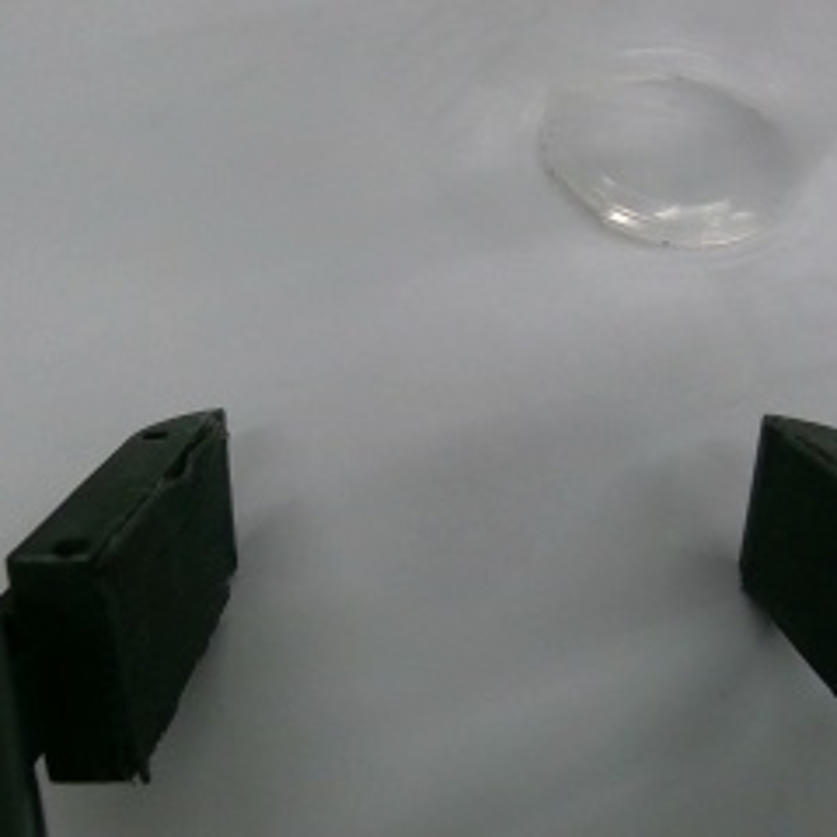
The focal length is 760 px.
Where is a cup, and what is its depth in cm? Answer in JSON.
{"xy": [671, 158], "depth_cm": 14.6}
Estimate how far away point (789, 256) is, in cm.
13.4
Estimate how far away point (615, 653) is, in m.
0.10
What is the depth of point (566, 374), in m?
0.12
